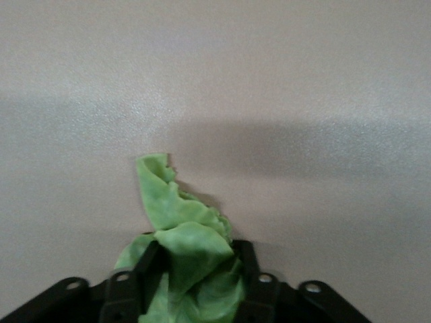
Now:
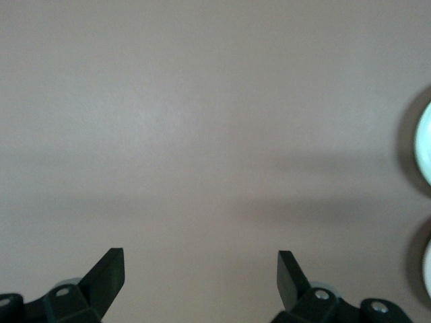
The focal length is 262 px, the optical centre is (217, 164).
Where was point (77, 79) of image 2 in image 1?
out of view
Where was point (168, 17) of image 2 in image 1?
out of view
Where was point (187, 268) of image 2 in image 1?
out of view
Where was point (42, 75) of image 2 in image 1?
out of view
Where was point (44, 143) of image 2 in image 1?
out of view
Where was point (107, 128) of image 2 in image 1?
out of view
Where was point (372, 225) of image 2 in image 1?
out of view
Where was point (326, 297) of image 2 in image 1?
on the gripper
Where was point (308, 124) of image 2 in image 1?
[384, 219]
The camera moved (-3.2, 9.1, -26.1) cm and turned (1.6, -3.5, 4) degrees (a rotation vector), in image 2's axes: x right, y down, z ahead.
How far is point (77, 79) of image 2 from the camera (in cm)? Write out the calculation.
Same point in image 1: out of view, so can't triangulate
Depth ≈ 41.7 cm
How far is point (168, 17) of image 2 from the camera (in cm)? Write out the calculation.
Same point in image 1: out of view, so can't triangulate
Depth ≈ 39.9 cm
